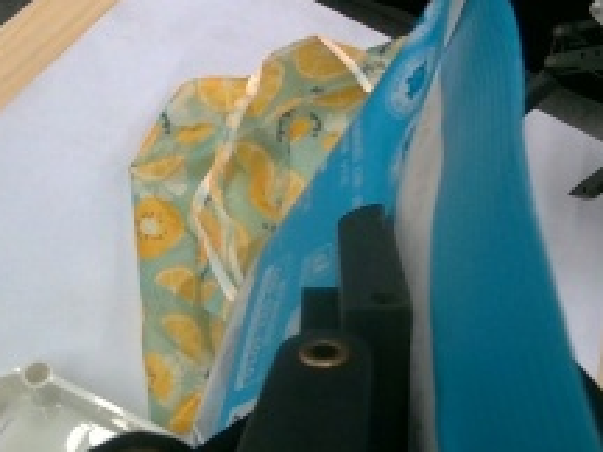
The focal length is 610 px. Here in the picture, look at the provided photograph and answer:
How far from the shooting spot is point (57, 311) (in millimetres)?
404

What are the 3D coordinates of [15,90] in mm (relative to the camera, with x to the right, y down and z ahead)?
(-228, -108, 492)

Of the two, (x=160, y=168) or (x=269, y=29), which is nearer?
(x=160, y=168)

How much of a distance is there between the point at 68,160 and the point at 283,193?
0.180 metres

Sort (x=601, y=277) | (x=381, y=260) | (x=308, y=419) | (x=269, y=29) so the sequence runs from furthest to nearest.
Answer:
(x=269, y=29) > (x=601, y=277) > (x=381, y=260) > (x=308, y=419)

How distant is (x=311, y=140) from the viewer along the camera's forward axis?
1.286 ft

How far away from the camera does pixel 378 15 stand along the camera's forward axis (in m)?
1.553

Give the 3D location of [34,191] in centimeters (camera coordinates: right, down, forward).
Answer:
(-19.1, -2.5, 44.4)

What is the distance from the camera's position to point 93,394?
15.09 inches

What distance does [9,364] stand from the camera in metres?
0.382

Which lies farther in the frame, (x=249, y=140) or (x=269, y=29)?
(x=269, y=29)

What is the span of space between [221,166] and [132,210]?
9.8 centimetres

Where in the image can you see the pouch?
(478,246)

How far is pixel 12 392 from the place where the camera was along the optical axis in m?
0.357

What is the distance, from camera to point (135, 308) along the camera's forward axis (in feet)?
1.363

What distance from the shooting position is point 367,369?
6.9cm

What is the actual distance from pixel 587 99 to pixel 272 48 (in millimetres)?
1248
